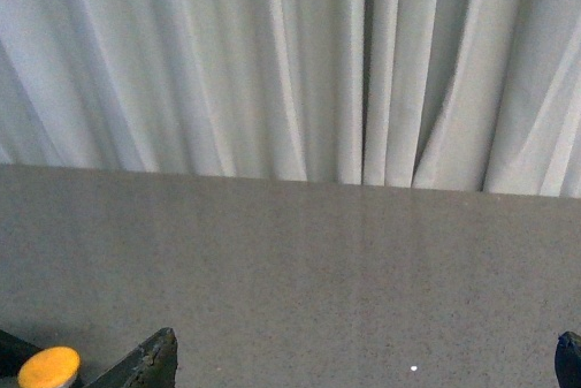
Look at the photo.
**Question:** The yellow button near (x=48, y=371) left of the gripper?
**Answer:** yep

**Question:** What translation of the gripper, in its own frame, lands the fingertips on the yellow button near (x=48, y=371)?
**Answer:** 0.200 meters left / 0.163 meters down / 0.148 meters forward

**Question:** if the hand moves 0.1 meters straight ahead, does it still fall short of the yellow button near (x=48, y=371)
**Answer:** yep

